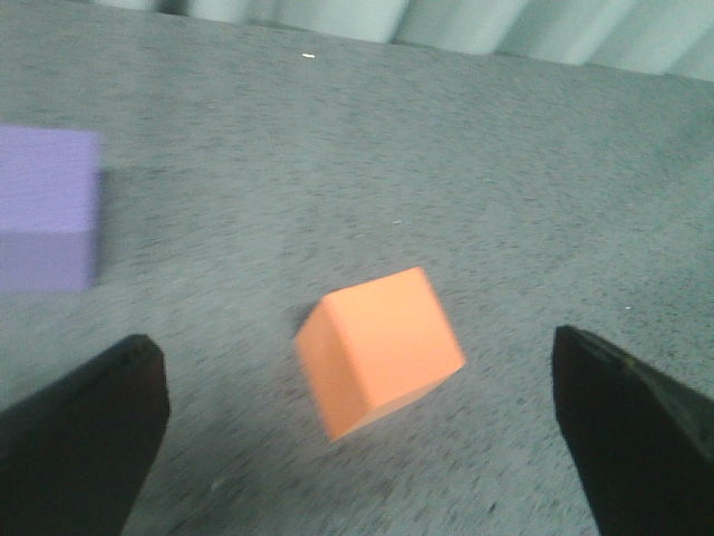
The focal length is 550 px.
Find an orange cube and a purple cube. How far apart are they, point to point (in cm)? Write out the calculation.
Orange cube: pixel (377, 345), depth ≈ 26.6 cm
Purple cube: pixel (48, 164), depth ≈ 25.7 cm
Gap across the image ≈ 17.6 cm
Depth gap = 26.6 − 25.7 = 0.9 cm
Distance = √(gap across the image² + depth gap²) = √(17.6² + 0.9²) = 17.6 cm
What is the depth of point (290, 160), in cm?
38.9
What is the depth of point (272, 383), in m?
0.300
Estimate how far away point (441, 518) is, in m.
0.294
